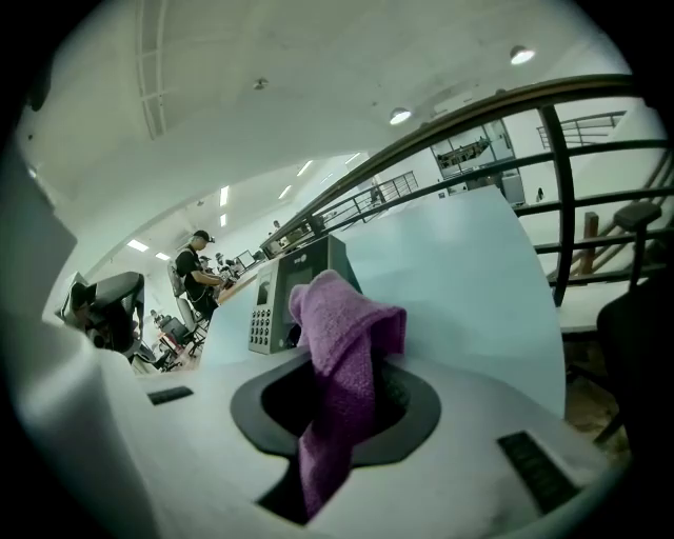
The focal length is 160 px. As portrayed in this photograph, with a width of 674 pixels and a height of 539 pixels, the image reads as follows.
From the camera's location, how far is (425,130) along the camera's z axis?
421 millimetres

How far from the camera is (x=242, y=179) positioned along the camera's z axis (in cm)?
223.0

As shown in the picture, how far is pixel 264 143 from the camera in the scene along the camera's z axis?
224.0cm

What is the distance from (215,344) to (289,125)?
3568 mm

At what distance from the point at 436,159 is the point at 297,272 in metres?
7.844

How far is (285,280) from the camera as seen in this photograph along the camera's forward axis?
19.0 cm

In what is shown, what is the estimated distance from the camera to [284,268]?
19.8cm

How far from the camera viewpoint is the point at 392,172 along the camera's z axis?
207.13 inches

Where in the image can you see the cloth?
(342, 358)

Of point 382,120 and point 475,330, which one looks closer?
point 475,330

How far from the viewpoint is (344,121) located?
3.068 m

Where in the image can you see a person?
[200,277]

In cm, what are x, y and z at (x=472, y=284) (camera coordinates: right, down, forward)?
(14.0, 1.9, 13.7)

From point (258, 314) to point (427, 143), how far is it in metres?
0.727

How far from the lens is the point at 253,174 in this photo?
2.313 meters

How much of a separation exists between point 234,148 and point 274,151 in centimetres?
71.5

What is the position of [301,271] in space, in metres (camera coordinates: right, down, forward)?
(-0.041, 0.005, 0.177)

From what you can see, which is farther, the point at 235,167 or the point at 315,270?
the point at 235,167
